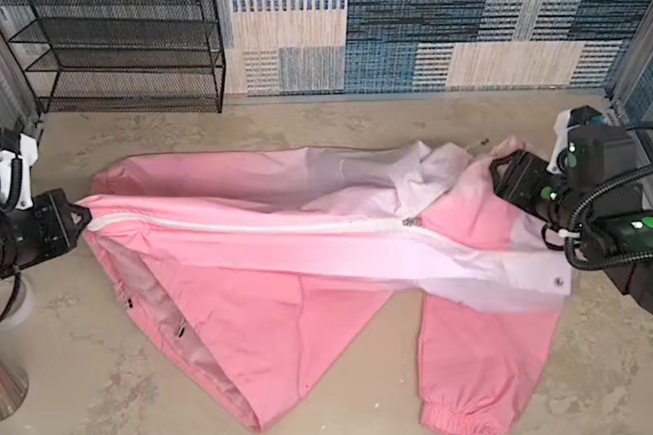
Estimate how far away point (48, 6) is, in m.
1.09
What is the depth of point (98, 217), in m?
0.74
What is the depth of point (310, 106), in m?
1.22
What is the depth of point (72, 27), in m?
1.12
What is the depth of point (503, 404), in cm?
81.9
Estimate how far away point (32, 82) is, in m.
1.21
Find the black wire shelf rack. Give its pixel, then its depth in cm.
(99, 21), 111.9 cm
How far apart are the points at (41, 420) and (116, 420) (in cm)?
10.6
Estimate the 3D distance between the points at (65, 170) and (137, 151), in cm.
13.4
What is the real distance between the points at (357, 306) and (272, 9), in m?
0.54
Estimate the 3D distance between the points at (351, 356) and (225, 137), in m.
0.49
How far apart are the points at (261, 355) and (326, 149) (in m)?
0.40
